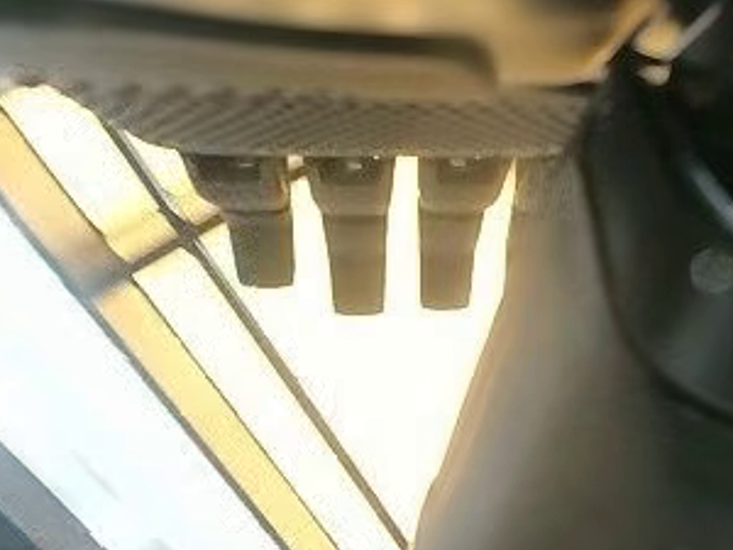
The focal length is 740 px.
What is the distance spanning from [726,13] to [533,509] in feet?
0.134

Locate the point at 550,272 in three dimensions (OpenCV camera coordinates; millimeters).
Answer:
(15, 0, 61)

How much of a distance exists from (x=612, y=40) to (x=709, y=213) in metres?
0.016

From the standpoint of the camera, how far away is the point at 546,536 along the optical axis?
0.061 m

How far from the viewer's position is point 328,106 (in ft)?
0.254

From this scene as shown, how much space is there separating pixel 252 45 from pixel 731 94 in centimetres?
3.5

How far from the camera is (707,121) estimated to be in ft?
0.178

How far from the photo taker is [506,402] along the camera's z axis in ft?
0.213

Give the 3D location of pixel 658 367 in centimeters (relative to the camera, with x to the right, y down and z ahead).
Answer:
(2.1, 0.7, 5.1)

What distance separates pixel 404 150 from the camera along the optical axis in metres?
0.087

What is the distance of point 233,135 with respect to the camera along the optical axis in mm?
87

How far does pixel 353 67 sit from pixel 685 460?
39 millimetres

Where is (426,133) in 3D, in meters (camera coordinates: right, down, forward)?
(0.006, -0.015, 0.082)

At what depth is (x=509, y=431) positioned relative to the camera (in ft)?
0.211

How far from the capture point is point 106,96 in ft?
0.253

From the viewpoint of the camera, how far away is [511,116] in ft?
0.250
